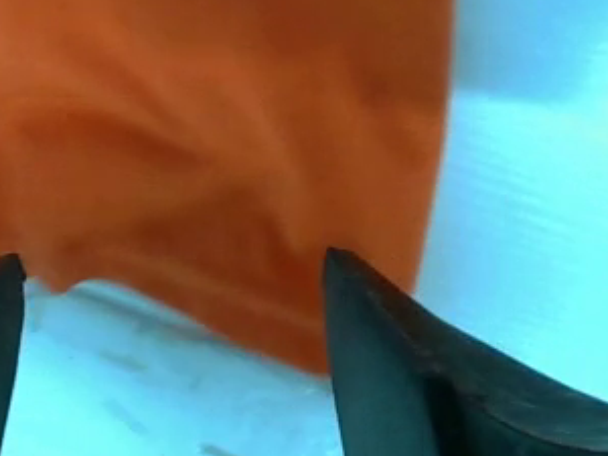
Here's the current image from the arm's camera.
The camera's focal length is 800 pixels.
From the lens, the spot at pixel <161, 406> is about 28 centimeters away.
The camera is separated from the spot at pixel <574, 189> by 19 centimeters.
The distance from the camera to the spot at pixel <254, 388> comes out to 26 centimeters.
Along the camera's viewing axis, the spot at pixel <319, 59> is 18 centimeters out.
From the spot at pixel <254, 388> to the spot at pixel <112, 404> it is 6 centimeters.
